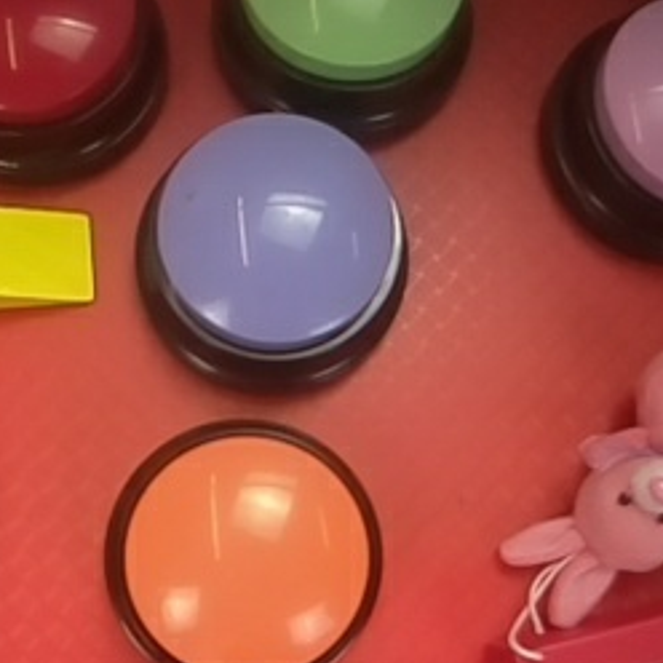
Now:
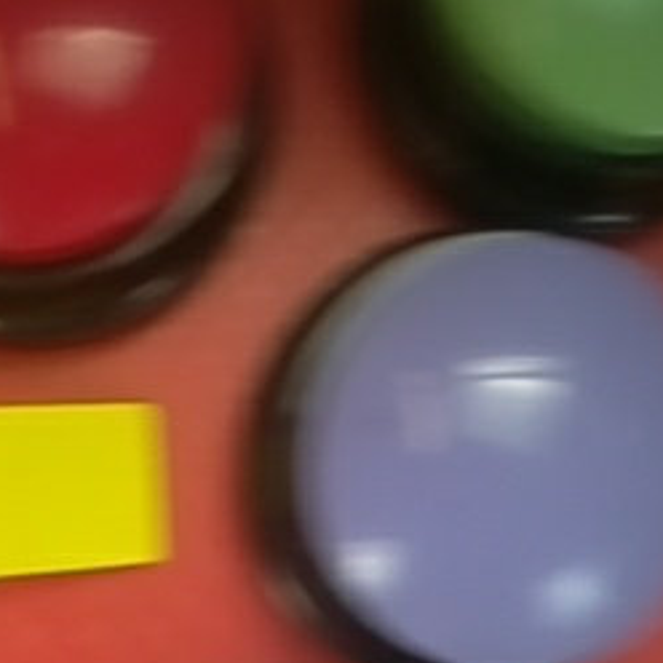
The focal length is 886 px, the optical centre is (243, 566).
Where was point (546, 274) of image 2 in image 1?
[289, 132]
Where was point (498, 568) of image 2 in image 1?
[254, 280]
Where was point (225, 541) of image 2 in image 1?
[127, 297]
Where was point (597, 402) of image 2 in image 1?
[313, 197]
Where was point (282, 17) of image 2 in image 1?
[179, 20]
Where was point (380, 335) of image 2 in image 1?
[197, 159]
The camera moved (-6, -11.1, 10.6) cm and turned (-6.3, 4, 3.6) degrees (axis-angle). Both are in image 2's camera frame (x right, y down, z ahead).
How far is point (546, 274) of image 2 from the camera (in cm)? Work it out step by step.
In image 1: (289, 132)
Lens distortion: too large to triangulate
Depth by eye ≈ 13.7 cm
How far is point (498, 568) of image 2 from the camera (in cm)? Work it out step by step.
In image 1: (254, 280)
Lens distortion: small
Corrected for the turn = (254, 280) rotated by (6.3, -4, -3.6) degrees = (169, 169)
Shift in y = 169 - 568 = -399 px
Pixels from centre = 169 - 566 = -397 px
Depth = (focal length · move down - pixels from centre · move ahead) / shift = (886 · (-11.1) - (-397) · 10.6) / (-399) = (-9834.6 - (-4208.2)) / (-399) = -5626.4 / (-399) = 14.1 cm
